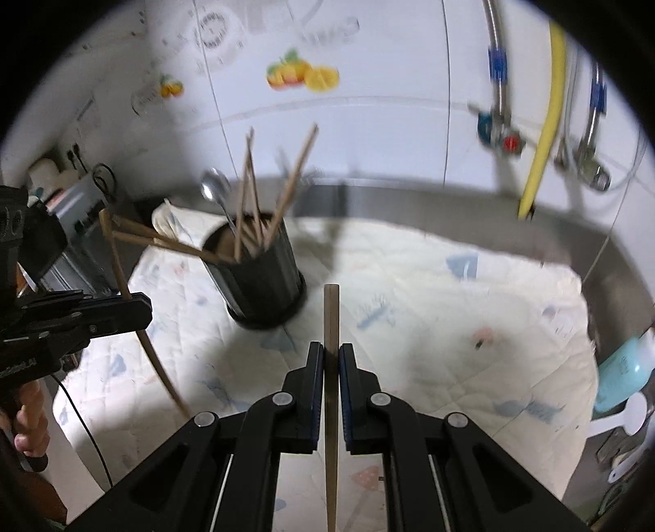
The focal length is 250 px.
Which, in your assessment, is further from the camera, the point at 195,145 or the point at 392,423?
the point at 195,145

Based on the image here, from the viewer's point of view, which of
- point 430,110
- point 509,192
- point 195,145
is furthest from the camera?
point 195,145

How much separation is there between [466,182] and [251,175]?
28.1 cm

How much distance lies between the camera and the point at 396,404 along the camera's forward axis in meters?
0.076

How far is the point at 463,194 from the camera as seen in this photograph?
275mm

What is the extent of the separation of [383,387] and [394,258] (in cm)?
17.6

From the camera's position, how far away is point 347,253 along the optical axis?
1.205 ft

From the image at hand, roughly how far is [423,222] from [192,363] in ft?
1.191

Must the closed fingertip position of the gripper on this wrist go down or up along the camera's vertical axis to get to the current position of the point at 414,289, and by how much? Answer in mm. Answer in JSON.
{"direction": "up", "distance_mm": 27}

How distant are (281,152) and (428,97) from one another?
0.220 metres

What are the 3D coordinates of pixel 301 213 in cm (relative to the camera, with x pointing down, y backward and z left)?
(-10.5, -37.4, 4.2)

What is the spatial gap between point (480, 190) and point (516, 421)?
289mm

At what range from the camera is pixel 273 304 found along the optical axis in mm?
285

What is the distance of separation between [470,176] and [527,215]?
0.097m

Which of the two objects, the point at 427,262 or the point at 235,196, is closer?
the point at 427,262

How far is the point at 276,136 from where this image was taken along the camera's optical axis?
315mm

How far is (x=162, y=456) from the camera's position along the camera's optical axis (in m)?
0.045

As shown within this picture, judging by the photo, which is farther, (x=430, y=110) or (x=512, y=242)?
(x=512, y=242)

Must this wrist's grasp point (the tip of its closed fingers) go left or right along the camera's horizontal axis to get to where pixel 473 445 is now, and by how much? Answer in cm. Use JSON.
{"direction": "right", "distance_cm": 4.1}

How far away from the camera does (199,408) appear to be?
237 mm

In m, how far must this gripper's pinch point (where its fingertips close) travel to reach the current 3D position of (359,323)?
0.171

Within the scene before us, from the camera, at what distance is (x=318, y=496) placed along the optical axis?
0.167 m

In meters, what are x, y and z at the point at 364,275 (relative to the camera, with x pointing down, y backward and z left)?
(-0.009, -0.349, -0.049)

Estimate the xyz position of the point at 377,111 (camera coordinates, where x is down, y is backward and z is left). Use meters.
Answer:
(-0.210, -0.253, -0.060)

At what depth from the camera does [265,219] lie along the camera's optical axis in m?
0.300

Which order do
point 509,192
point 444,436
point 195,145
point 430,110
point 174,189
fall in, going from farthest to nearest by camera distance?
point 174,189 > point 195,145 > point 509,192 > point 430,110 > point 444,436

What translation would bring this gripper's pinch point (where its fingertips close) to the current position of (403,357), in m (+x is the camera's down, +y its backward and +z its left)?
(0.046, -0.129, -0.080)
